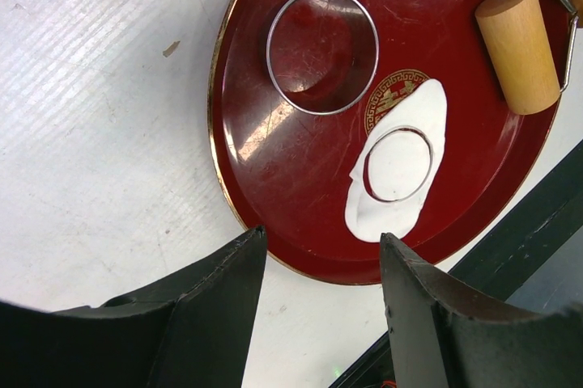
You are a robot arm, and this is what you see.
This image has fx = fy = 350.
The red plate at pixel (286, 151), when compared with the small wooden cylinder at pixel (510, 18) in the photo, sits on the left.
Sliding the small wooden cylinder over to the red plate at pixel (286, 151) would move it in the image in this vertical direction: down.
